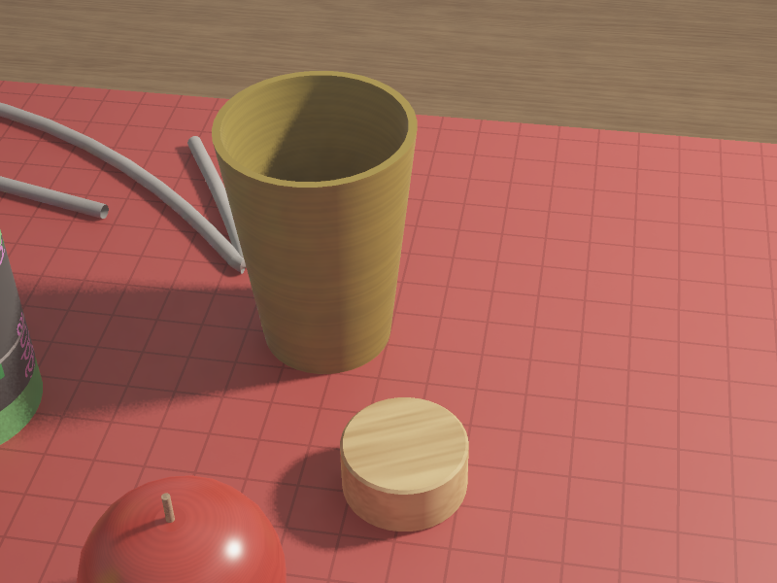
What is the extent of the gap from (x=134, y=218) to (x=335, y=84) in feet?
0.456

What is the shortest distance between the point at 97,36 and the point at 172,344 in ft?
6.320

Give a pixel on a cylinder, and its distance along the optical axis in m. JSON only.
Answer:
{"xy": [404, 463], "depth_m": 0.429}

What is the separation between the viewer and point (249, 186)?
0.428 m

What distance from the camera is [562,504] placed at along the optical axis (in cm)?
44.2

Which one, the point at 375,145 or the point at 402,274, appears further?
the point at 402,274

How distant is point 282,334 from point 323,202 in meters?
0.075

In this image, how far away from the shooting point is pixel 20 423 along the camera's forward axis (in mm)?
471

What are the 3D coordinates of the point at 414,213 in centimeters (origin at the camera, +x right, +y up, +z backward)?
(1.1, 3.4, -56.5)

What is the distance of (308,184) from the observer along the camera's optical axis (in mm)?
420

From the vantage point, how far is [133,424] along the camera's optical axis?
0.473 m

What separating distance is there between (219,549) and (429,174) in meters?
0.264

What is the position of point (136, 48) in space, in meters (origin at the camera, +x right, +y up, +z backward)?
(-0.448, 0.433, -2.285)

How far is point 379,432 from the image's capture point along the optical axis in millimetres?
439

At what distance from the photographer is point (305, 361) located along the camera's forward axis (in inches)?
19.18

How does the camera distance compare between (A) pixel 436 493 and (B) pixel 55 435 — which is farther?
(B) pixel 55 435

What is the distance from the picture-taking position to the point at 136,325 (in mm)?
514

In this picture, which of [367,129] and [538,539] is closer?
[538,539]
